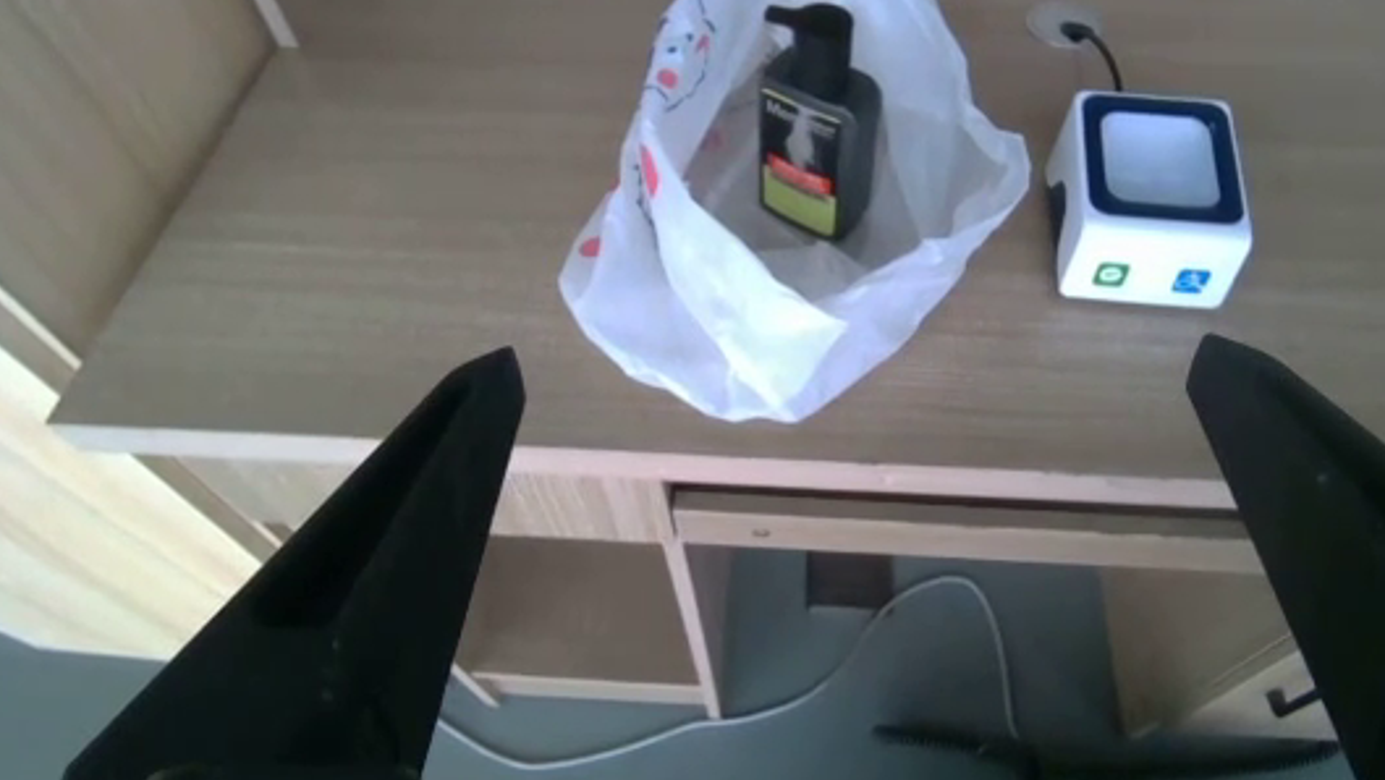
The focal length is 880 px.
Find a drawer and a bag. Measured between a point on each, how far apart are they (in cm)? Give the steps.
Drawer: pixel (572, 509), depth ≈ 53.1 cm
Bag: pixel (747, 315), depth ≈ 39.1 cm
Offset in the image plane ≈ 14.8 cm
Depth offset = 53.1 - 39.1 = 14.0 cm
Total distance = √(offset in the image plane² + depth offset²) = √(14.8² + 14.0²) = 20.4 cm
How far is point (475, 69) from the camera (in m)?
0.612
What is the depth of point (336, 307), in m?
0.489
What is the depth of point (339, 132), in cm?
57.2
